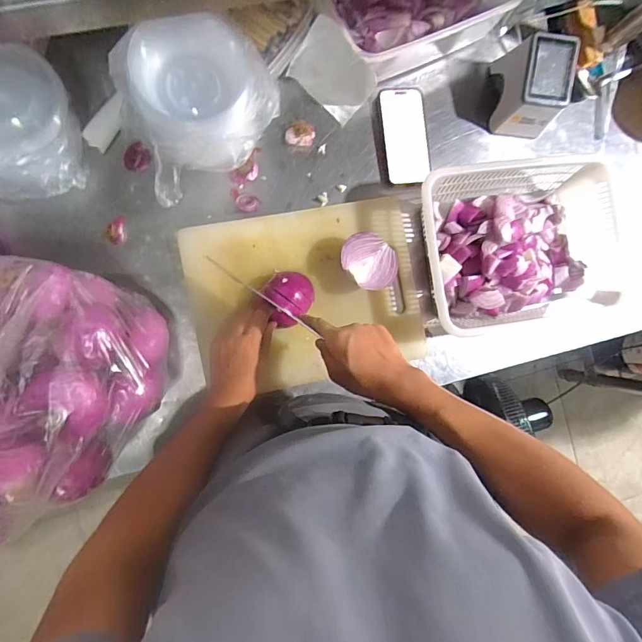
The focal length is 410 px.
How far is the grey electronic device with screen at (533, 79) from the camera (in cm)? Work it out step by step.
Edges: (535, 33), (535, 139)
True span across the line of sight ≈ 17.2 cm
Span in pixels = 139 − 33 = 106 px
Depth = focal length × true span ÷ span in pixels = 410 × 17.2 ÷ 106 = 66.5 cm
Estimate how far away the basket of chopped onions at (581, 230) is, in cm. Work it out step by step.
Edges: (426, 257), (618, 229)
True span across the line of sight ≈ 31.7 cm
Span in pixels = √((618 − 426)² + (257 − 229)²) = 194 px
Depth = focal length × true span ÷ span in pixels = 410 × 31.7 ÷ 194 = 67.0 cm
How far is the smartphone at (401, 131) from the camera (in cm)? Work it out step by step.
Edges: (397, 88), (409, 185)
True span across the line of sight ≈ 16.6 cm
Span in pixels = √((409 − 397)² + (185 − 88)²) = 98 px
Depth = focal length × true span ÷ span in pixels = 410 × 16.6 ÷ 98 = 69.4 cm
